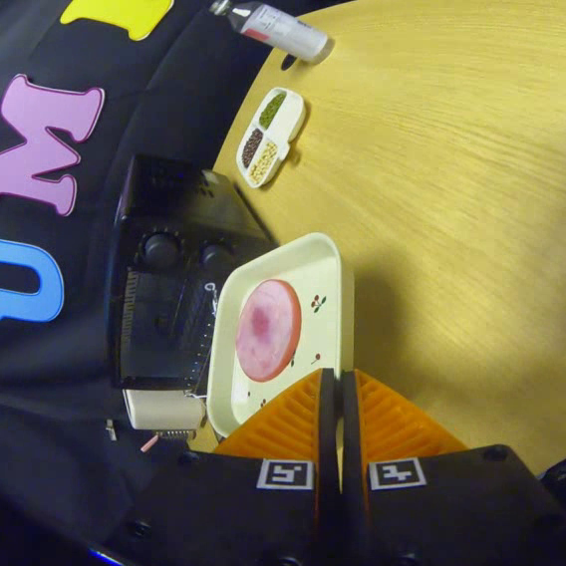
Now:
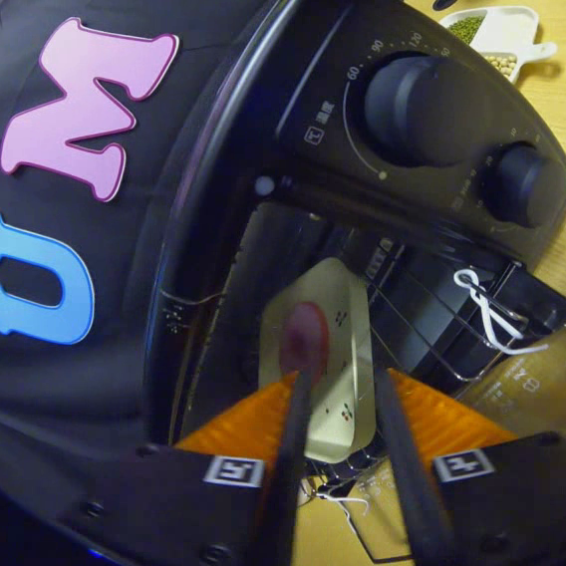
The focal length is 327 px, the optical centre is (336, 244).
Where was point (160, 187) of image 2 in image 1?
[102, 203]
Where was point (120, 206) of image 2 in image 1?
[75, 218]
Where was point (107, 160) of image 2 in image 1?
[63, 187]
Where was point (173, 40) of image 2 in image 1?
[100, 92]
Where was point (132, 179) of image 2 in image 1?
[82, 199]
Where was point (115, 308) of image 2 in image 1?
[79, 289]
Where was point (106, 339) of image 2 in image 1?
[73, 314]
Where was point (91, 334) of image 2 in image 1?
[63, 310]
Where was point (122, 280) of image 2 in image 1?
[82, 269]
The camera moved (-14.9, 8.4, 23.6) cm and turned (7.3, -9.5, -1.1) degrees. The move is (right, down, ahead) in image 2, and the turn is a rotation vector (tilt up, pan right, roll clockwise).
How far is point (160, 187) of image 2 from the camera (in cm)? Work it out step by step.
Match in image 1: (102, 203)
Lens distortion: too large to triangulate
Depth ≈ 53.3 cm
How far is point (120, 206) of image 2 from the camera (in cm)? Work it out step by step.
Match in image 1: (75, 218)
Lens distortion: too large to triangulate
Depth ≈ 51.2 cm
